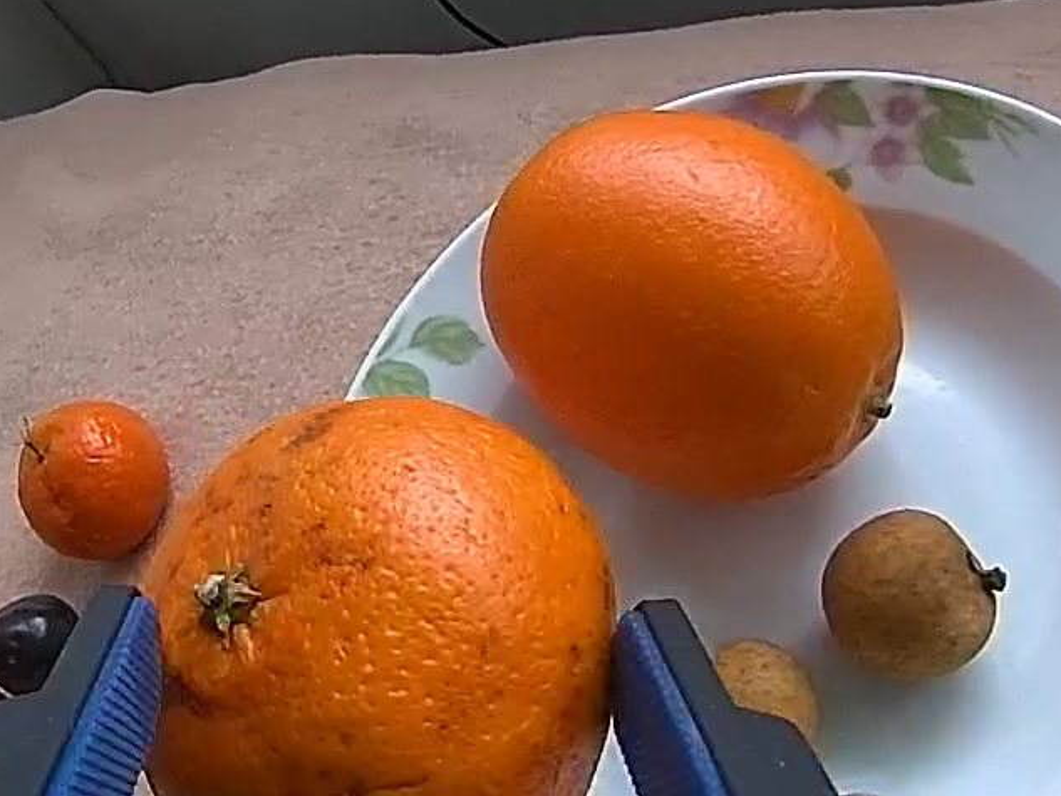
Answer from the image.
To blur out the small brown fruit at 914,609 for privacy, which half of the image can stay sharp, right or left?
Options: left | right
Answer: left
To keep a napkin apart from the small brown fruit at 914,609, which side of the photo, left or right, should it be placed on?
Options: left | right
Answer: left
